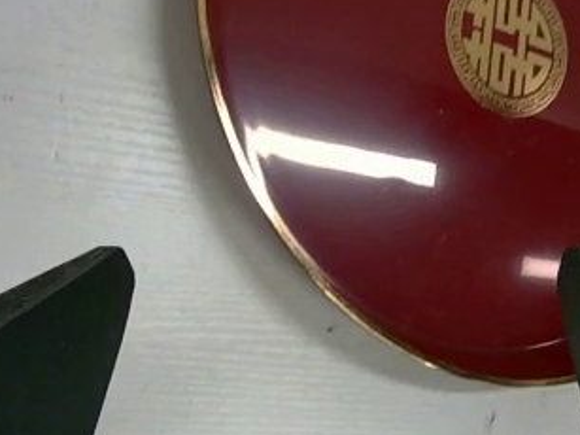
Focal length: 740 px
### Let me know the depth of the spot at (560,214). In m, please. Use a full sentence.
The spot at (560,214) lies at roughly 0.332 metres from the camera.

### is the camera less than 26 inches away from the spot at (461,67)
Yes.

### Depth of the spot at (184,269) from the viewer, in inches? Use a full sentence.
Seen from the camera, the spot at (184,269) lies at a depth of 10.5 inches.

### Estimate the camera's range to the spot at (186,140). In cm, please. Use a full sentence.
Measured from the camera, the spot at (186,140) is 26.9 centimetres away.

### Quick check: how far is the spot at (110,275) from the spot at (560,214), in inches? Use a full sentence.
A string stretched from the spot at (110,275) to the spot at (560,214) would measure 9.6 inches.

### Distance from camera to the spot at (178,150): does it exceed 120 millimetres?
Yes.

